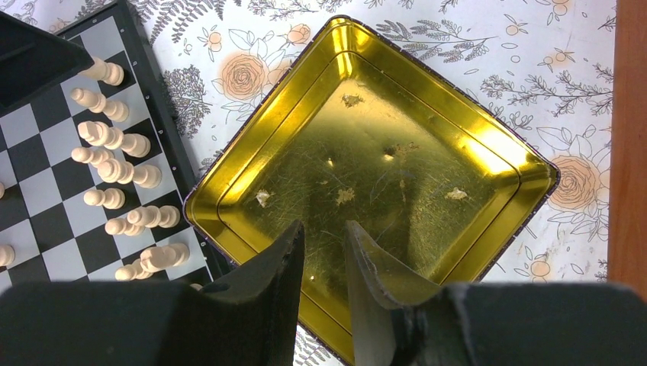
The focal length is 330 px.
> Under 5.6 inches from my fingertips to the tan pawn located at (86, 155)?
No
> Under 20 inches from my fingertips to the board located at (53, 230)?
Yes
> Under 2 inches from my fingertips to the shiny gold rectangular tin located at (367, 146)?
No
